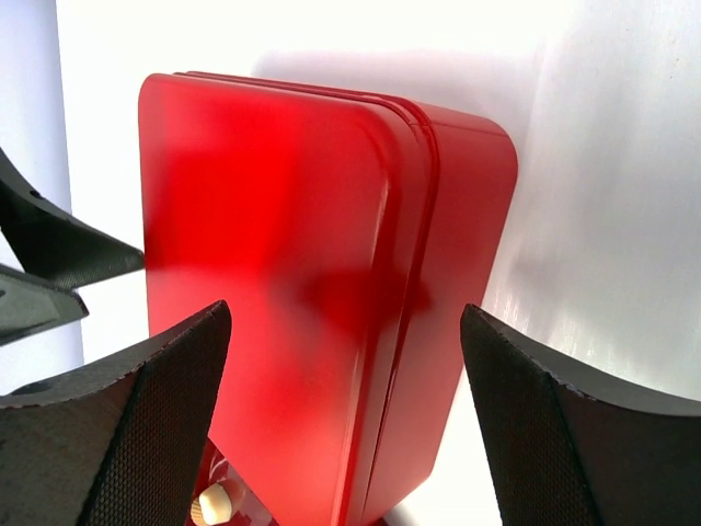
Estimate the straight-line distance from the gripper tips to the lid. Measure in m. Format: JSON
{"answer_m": 0.045}
